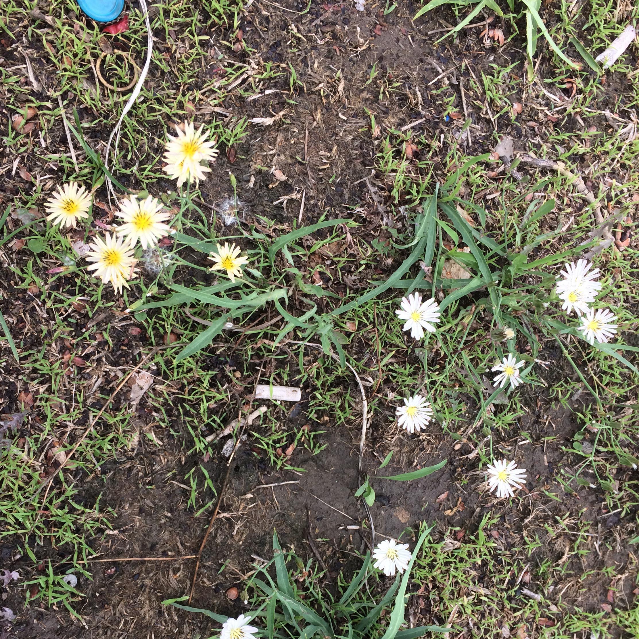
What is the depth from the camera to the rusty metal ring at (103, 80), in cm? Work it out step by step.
Edge pixels: (95, 70), (140, 70)
Actual size across the view ≈ 2.5 cm
Size in the image = 140 - 95 = 45 px
Focal length ≈ 750 px
Depth = focal length × actual size / size in the image = 750 × 2.5 / 45 = 41.7 cm
